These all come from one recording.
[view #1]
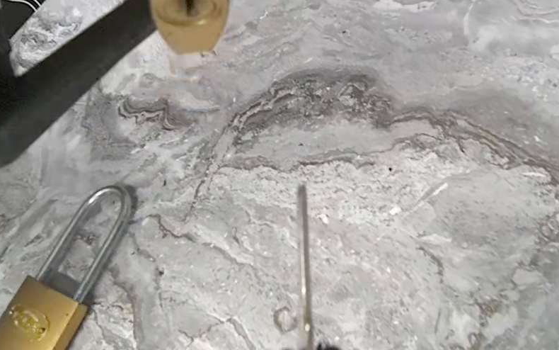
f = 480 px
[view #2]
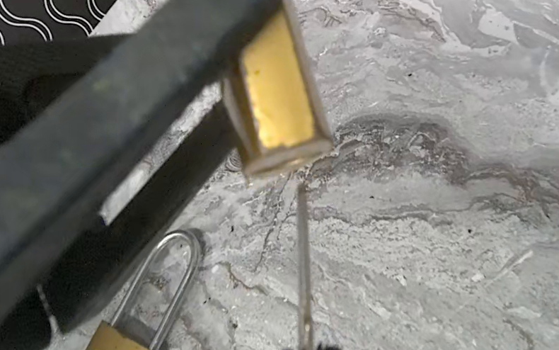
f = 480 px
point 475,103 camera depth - 11.7 inches
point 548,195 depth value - 10.0 inches
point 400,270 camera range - 10.8 inches
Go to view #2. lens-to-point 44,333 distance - 4.3 inches
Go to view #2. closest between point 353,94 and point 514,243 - point 514,243
